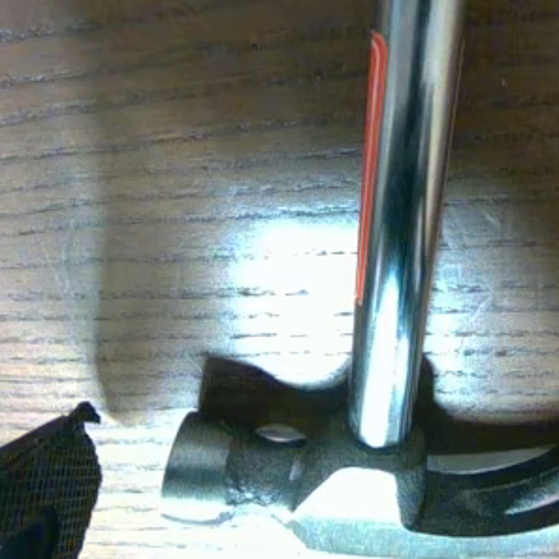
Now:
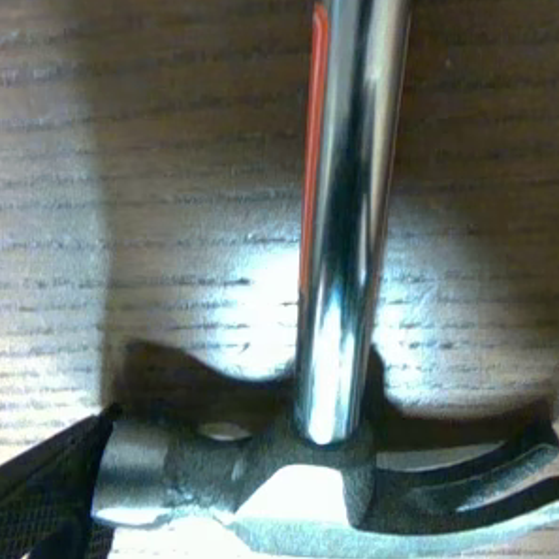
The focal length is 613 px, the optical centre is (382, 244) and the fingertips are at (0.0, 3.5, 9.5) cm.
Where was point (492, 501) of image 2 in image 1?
[541, 505]
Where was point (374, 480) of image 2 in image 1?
[426, 482]
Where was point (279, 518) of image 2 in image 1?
[335, 518]
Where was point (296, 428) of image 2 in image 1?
[351, 431]
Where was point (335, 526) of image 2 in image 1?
[389, 526]
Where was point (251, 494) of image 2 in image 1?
[308, 494]
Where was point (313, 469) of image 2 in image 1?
[367, 472]
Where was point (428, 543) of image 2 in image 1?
[478, 544]
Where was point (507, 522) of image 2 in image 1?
[556, 525]
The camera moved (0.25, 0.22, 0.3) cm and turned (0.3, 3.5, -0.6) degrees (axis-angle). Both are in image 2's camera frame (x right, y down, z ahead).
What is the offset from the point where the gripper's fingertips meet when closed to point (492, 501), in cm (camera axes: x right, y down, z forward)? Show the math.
In image 1: (541, 505)
Lens distortion: small
With the camera's turn undone = (541, 505) rotated by (-0.3, -3.5, 0.6) degrees = (499, 507)
Parallax in x = 499 - 492 = 7 px, too small to triangulate
Estimated depth ≈ 9.3 cm
Right of the camera = (x - centre x) × depth / focal length = (492 - 382) × 9.3 / 613 = 1.7 cm
Down from the camera = (y - centre y) × depth / focal length = (501 - 244) × 9.3 / 613 = 3.9 cm
Offset = (right, down, depth) - fingertips = (1.7, 3.9, 9.3) - (0.0, 3.5, 9.5) = (1.7, 0.4, -0.2) cm
Between the fingers? yes
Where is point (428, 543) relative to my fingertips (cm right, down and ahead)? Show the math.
In image 1: (478, 544)
Lens distortion: small
With the camera's turn undone = (478, 544) rotated by (-0.3, -3.5, 0.6) degrees = (437, 547)
Parallax in x = 437 - 428 = 9 px, too small to triangulate
Estimated depth ≈ 9.0 cm
Right of the camera = (x - centre x) × depth / focal length = (428 - 382) × 9.0 / 613 = 0.7 cm
Down from the camera = (y - centre y) × depth / focal length = (543 - 244) × 9.0 / 613 = 4.4 cm
Offset = (right, down, depth) - fingertips = (0.7, 4.4, 9.0) - (0.0, 3.5, 9.5) = (0.7, 0.9, -0.5) cm
Between the fingers? yes
